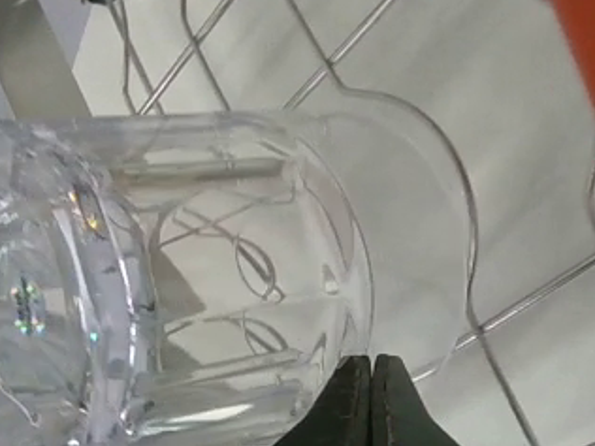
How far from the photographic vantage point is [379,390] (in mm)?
121

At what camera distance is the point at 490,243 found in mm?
216

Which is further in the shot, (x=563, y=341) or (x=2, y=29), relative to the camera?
(x=2, y=29)

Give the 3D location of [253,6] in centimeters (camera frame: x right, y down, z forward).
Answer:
(-1.6, -7.9, 28.1)

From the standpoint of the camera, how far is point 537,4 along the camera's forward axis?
20.1 centimetres

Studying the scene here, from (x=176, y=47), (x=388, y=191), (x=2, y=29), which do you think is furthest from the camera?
(x=176, y=47)

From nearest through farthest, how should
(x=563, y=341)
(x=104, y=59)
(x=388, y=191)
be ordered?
1. (x=563, y=341)
2. (x=388, y=191)
3. (x=104, y=59)

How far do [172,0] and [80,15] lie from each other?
0.059 metres

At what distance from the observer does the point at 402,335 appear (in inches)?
9.51

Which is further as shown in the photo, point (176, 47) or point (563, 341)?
point (176, 47)

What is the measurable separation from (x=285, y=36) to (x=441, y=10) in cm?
6.7

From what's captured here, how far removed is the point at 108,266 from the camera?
0.148 m

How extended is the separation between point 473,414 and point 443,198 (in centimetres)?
6.9

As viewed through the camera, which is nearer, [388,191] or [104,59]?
[388,191]

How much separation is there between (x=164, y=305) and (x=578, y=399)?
0.399 ft

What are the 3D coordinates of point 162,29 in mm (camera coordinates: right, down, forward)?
(-56, -80, 321)

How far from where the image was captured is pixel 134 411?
148 millimetres

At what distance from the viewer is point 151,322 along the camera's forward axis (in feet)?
0.484

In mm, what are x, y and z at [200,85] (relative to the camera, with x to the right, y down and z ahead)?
(-38, -54, 304)

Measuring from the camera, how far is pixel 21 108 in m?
0.266

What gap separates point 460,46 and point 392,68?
0.084ft

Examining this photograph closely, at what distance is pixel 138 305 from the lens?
0.147 metres
